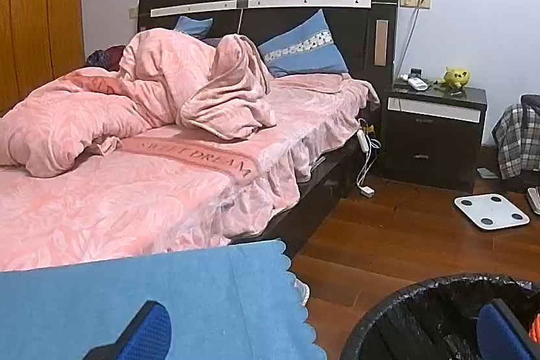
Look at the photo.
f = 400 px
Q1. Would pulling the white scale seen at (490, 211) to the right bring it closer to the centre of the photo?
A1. No

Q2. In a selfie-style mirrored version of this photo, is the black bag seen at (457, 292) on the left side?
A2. Yes

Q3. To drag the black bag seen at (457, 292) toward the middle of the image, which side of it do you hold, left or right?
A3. Left

